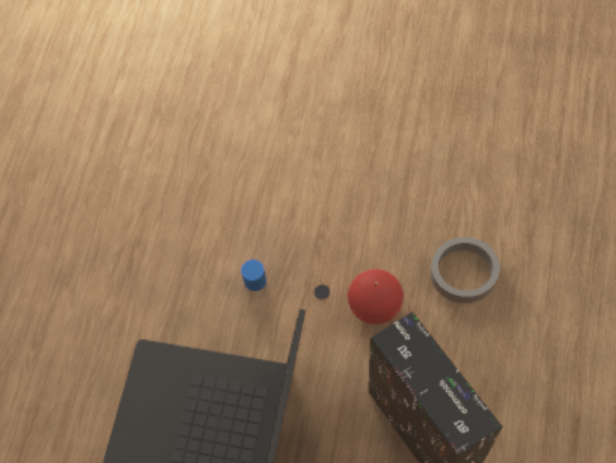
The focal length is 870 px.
What is the Euclidean distance between the surface at [128, 406] and the cylinder at pixel [253, 275] (metres)?

0.26 m

Can you tell how far the box at pixel [429, 403] is from the camera (metres)?

1.00 m

Is distance camera to the cylinder at pixel [253, 275] smaller than 3 m? (Y/N)

Y

Which is further off, the surface at [128, 406] or the surface at [268, 172]?

the surface at [268, 172]

what is distance of the surface at [377, 368] to the camera
I need it in metres.

1.09 m

The surface at [568, 263] closer than 2.3 m to the lens? (Y/N)

Y

please estimate depth for the surface at [336, 338]
I need it in metres.

1.26 m

